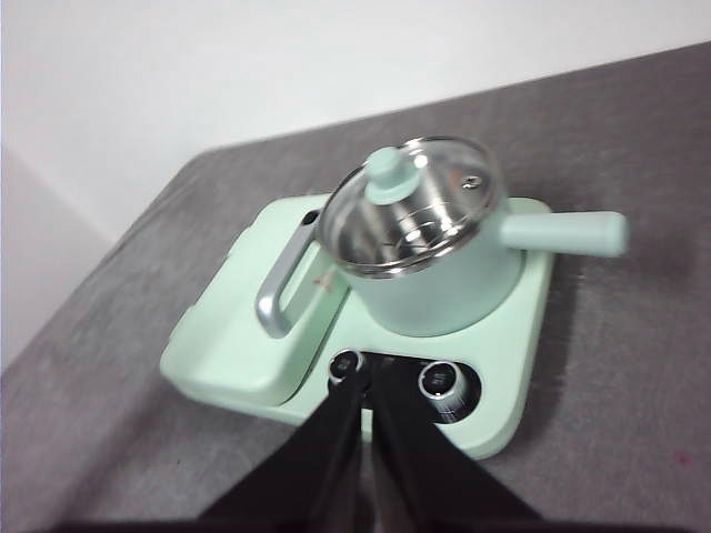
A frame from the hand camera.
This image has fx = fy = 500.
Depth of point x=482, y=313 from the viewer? 40.3 cm
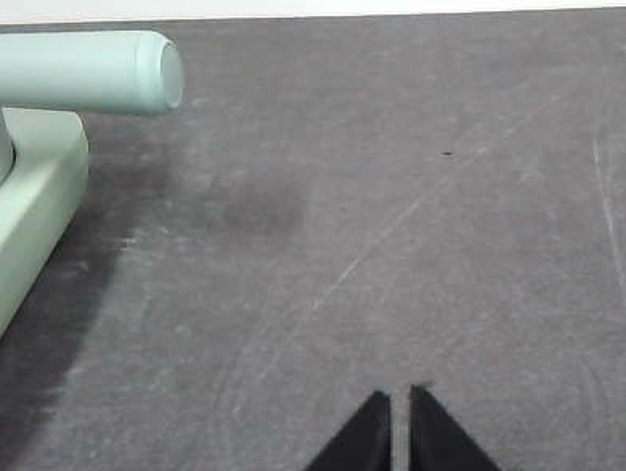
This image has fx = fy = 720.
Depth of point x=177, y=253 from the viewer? 37.5 cm
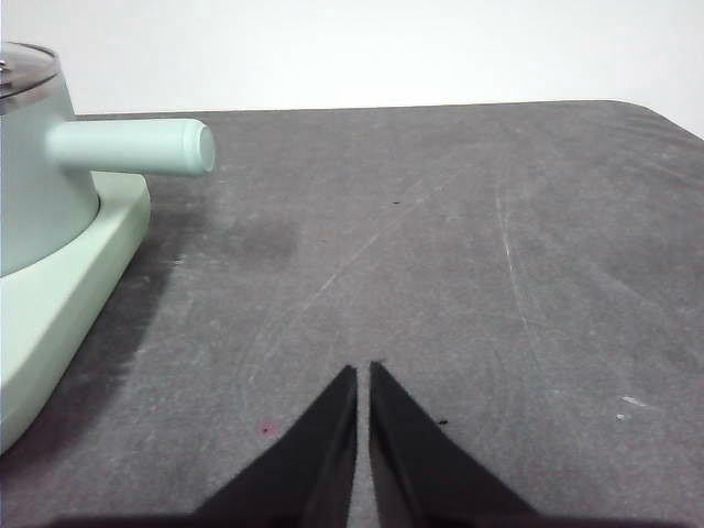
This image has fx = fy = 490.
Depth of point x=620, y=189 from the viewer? 47.7 cm
